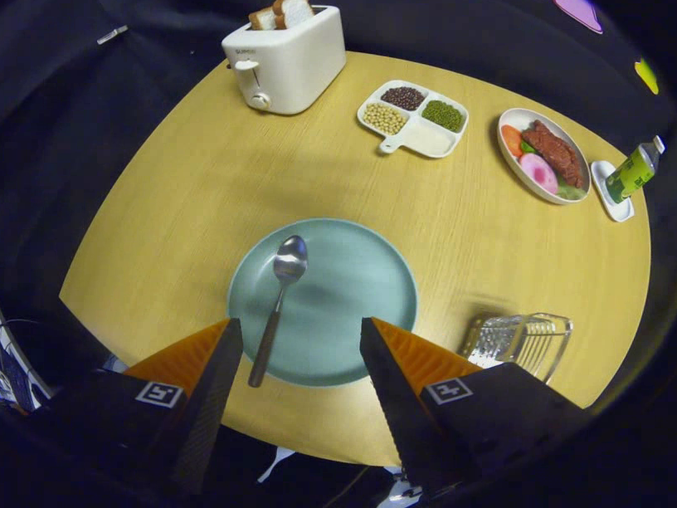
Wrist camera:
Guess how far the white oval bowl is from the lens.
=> 0.338 m.
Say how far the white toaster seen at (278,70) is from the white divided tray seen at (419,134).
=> 0.229 m.
